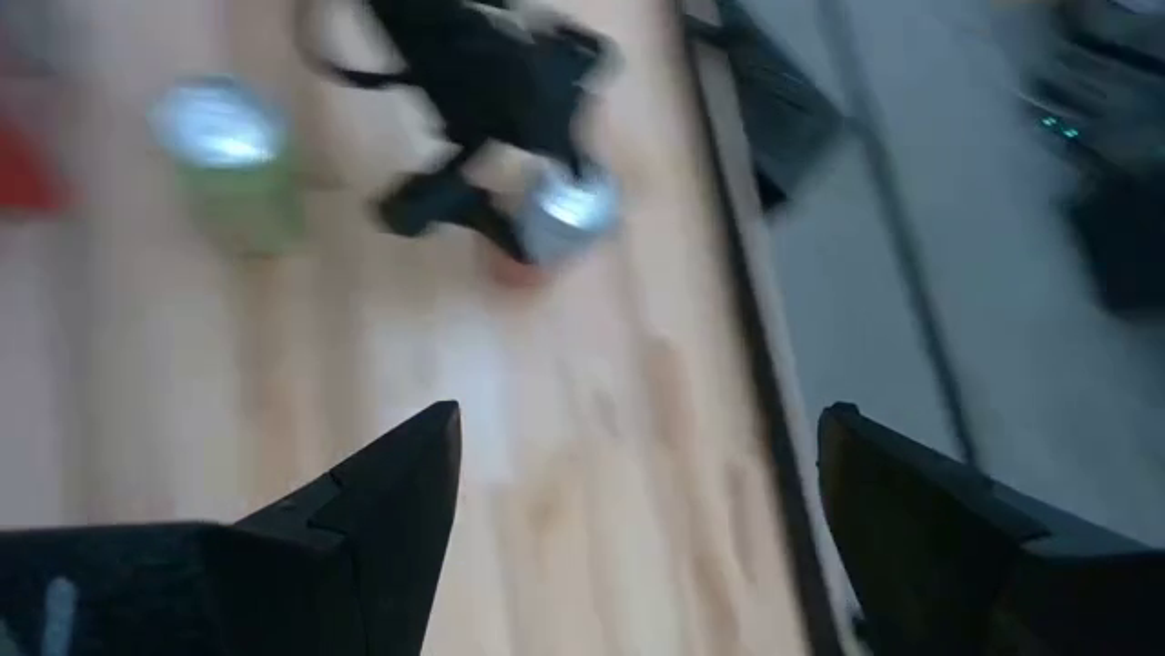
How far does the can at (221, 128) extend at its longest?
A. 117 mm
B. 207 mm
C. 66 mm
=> A
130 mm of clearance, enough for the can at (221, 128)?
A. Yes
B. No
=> A
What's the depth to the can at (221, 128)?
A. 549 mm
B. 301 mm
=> B
